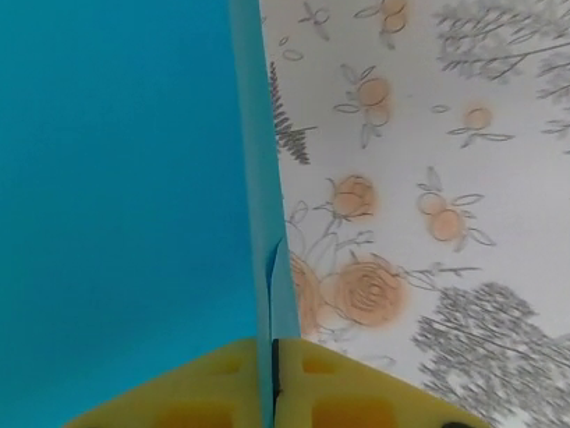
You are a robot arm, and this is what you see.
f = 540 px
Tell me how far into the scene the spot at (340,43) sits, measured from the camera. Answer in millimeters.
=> around 229 mm
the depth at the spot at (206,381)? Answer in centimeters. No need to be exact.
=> around 8 cm
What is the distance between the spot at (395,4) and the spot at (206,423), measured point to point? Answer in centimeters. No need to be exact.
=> around 19 cm
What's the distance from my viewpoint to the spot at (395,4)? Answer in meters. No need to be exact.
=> around 0.22 m
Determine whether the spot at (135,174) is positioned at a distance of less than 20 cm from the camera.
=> yes
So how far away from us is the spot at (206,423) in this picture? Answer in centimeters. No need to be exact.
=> around 7 cm
